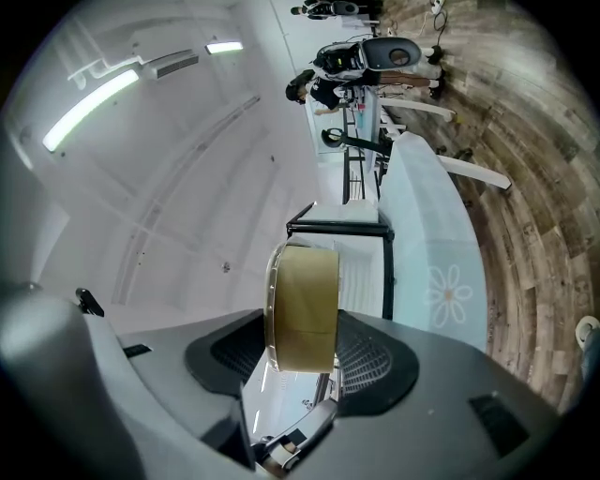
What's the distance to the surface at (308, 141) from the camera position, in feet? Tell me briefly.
Measured from the camera, the surface at (308, 141) is 12.4 feet away.
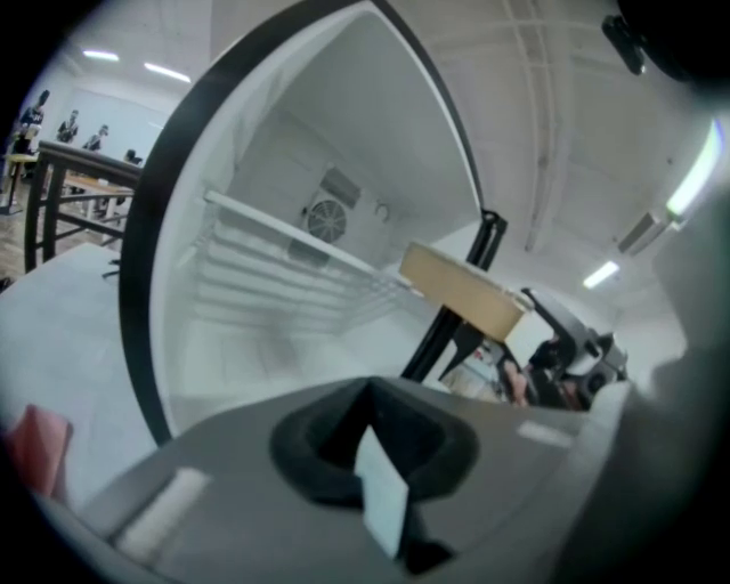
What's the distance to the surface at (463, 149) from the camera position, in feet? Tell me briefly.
Measured from the camera, the surface at (463, 149) is 0.5 feet away.
